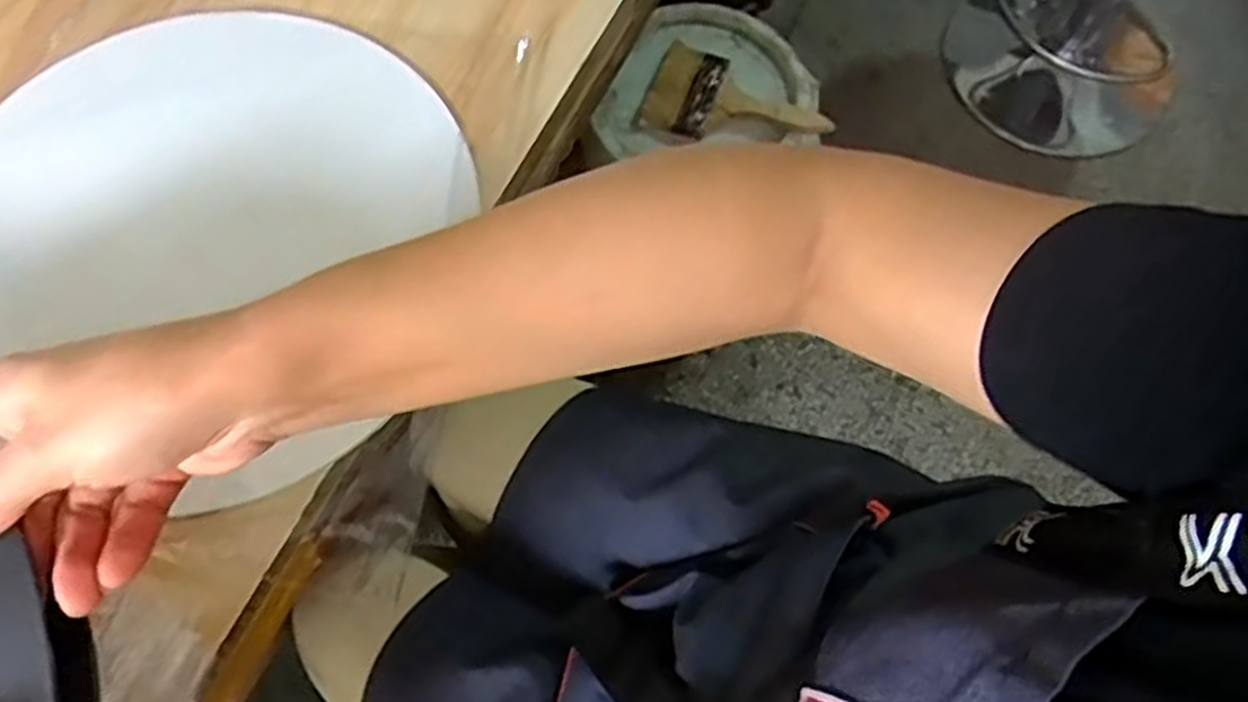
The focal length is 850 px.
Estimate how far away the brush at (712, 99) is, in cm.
96.3
